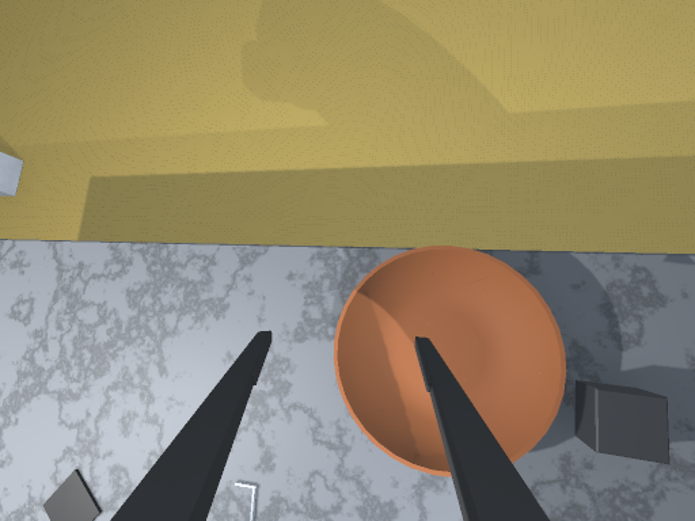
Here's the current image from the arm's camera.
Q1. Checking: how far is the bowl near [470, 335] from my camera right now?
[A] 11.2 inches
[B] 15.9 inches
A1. A

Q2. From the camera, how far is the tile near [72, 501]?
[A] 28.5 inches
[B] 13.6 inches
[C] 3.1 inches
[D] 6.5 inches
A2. B

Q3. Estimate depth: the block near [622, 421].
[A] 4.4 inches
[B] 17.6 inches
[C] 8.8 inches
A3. C

